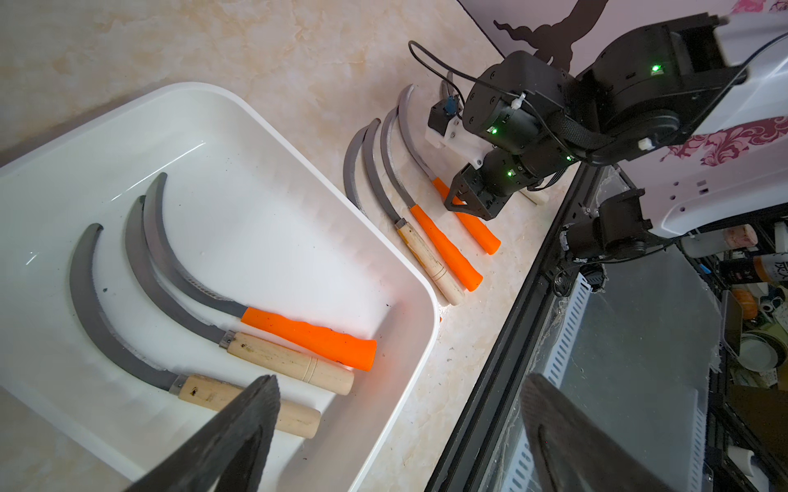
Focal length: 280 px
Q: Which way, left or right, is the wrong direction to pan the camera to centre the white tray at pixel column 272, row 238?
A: Right
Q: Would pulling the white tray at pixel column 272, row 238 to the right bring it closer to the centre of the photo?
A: Yes
